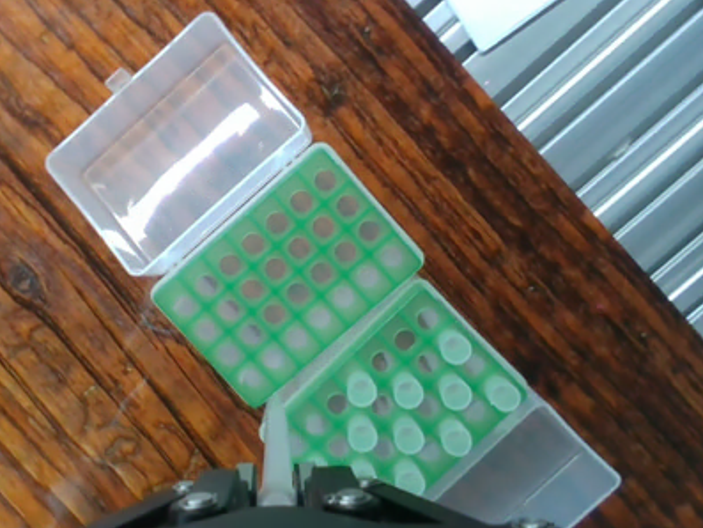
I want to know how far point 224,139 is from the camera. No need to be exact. Around 53 cm.
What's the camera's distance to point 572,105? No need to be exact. Around 55 cm.
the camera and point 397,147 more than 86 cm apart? Nope.
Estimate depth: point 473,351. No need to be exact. Around 42 cm.
